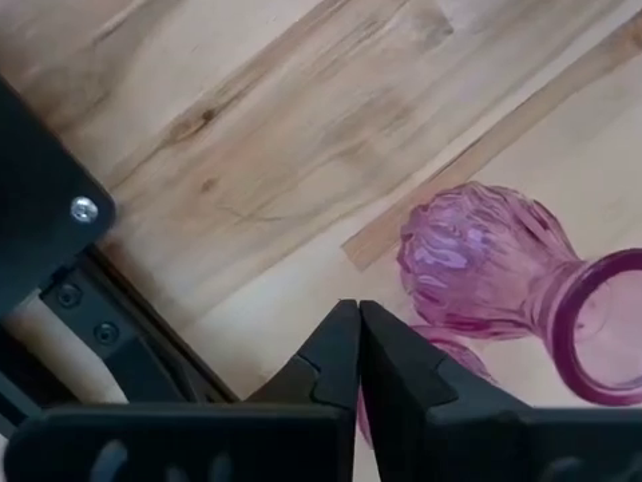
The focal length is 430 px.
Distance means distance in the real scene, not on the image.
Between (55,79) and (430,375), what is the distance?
185 millimetres

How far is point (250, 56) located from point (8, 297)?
0.440ft

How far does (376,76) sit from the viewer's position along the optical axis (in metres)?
0.188

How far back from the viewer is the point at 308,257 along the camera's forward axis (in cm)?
20.0

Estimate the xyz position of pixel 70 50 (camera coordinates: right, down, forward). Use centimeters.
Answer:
(-10.1, -7.6, 17.3)

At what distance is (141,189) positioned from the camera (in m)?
0.186

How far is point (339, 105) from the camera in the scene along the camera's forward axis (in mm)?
189

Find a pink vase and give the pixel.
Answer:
[520,280]

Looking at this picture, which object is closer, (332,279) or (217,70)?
(217,70)

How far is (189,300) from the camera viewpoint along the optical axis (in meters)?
0.197

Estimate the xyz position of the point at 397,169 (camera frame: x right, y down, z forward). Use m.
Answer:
(0.035, -0.032, 0.197)

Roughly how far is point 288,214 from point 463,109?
0.092m

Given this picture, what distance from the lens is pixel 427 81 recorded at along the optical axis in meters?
0.191

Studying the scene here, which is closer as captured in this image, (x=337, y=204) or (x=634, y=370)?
(x=634, y=370)

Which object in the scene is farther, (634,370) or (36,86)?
(36,86)

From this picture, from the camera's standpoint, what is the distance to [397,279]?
20.6cm

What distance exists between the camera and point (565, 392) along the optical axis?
22.9 centimetres

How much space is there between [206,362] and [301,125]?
4.62 inches
